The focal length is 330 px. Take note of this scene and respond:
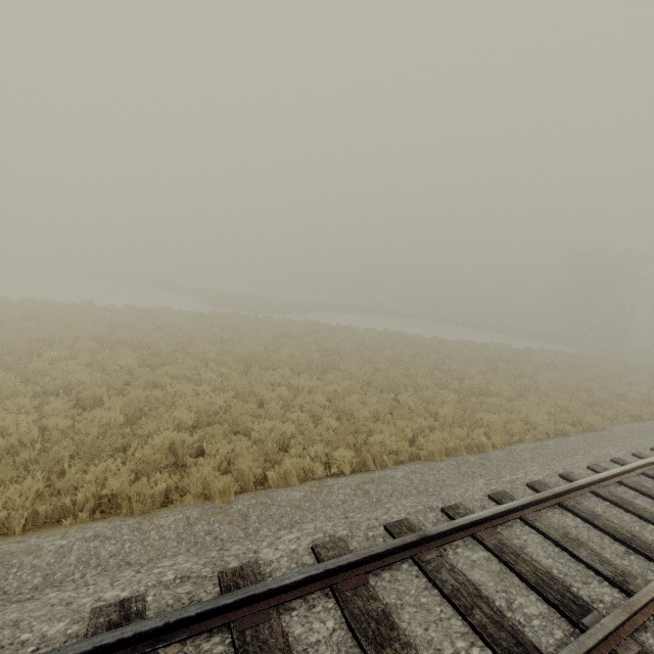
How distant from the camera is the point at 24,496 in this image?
183 inches

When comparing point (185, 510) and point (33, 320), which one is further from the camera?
point (33, 320)

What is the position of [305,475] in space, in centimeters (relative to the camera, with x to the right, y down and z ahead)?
(-43, 290, 637)

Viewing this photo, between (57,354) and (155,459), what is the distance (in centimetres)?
824

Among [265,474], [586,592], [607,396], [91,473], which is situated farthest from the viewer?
[607,396]

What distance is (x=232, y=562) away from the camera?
11.8 feet

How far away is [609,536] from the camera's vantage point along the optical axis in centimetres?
484

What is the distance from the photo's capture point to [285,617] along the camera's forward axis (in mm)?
3074

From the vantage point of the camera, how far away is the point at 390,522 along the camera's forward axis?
14.6ft

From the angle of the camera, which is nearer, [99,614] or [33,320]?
[99,614]

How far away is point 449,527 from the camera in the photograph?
4.25 metres

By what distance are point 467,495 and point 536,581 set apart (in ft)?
5.48

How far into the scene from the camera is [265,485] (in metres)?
5.89

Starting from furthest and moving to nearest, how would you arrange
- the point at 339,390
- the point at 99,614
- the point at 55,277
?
the point at 55,277 > the point at 339,390 > the point at 99,614

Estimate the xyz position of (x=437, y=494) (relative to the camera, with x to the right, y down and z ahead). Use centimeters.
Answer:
(186, 280, 547)

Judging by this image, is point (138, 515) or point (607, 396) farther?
point (607, 396)

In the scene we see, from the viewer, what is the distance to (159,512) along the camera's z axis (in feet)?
15.0

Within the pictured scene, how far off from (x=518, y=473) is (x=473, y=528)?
8.75 feet

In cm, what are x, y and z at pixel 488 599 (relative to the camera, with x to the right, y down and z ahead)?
(173, 290, 348)

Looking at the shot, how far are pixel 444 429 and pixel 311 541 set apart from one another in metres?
6.14

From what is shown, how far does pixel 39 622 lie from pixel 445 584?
385cm
